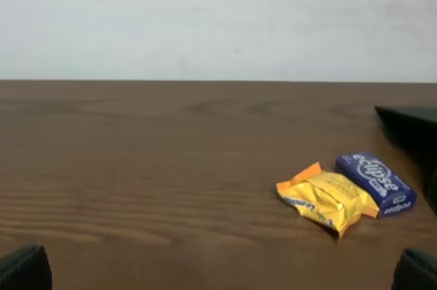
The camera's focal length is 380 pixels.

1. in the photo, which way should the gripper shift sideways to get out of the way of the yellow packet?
left
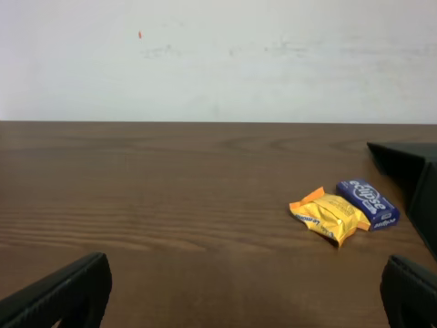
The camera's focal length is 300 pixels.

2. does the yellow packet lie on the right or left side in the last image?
right
